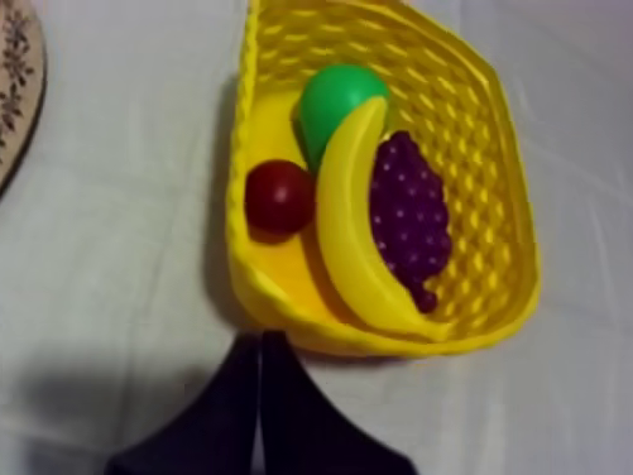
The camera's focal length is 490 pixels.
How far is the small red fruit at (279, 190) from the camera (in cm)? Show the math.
Physical size ≈ 4.2 cm
Opposite edges: (279, 159), (279, 233)
Apparent size = 233 - 159 = 74 px
Depth = focal length · physical size / apparent size = 490 · 4.2 / 74 = 27.8 cm
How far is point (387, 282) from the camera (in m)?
0.270
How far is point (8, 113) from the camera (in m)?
0.275
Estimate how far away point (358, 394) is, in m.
0.293
